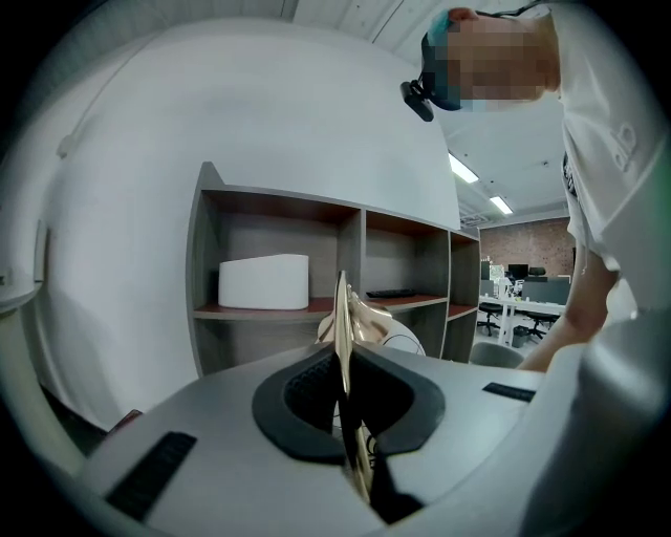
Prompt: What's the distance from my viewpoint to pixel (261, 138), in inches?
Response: 13.9 inches

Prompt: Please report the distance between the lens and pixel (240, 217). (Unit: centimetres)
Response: 34.4 centimetres

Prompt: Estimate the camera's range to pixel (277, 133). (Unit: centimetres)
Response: 36.7 centimetres

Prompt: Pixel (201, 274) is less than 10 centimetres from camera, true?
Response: no

